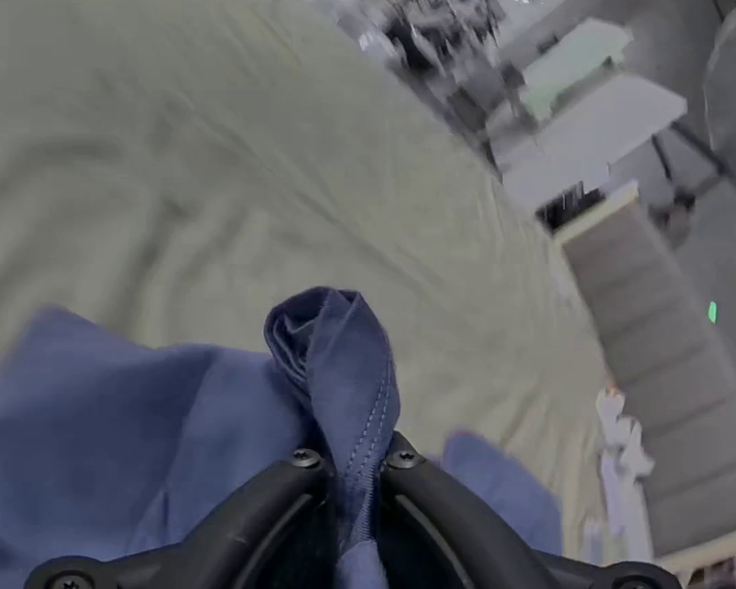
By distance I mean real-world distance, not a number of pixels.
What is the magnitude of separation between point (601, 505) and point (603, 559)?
109 mm

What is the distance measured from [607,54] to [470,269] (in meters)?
4.152

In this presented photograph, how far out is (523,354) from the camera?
1.956 feet

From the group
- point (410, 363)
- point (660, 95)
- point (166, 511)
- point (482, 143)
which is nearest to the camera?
point (166, 511)

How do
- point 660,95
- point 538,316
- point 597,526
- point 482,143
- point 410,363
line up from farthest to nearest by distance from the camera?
1. point 482,143
2. point 660,95
3. point 538,316
4. point 597,526
5. point 410,363

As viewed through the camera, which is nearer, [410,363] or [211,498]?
[211,498]

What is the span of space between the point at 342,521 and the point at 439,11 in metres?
4.435

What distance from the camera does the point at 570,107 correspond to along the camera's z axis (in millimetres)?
3270

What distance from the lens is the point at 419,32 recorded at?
3.437 m

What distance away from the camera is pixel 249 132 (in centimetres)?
34.3

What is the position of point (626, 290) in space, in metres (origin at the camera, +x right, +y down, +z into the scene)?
(0.790, 0.002, 1.016)

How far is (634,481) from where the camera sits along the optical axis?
0.740 metres

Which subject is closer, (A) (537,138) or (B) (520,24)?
(A) (537,138)

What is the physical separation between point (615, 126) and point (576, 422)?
2970 millimetres

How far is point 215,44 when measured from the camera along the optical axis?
0.370 metres

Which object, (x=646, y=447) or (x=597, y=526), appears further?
(x=646, y=447)

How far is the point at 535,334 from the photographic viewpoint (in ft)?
2.284

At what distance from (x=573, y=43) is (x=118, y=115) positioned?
4.985 meters

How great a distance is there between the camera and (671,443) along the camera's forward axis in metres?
0.719

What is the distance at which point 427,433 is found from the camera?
1.079ft

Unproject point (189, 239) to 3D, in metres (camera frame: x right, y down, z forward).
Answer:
(-0.120, -0.035, 0.239)

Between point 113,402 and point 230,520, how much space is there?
101mm

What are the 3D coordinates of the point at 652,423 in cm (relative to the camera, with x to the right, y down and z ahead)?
(72.3, 34.1, 78.6)
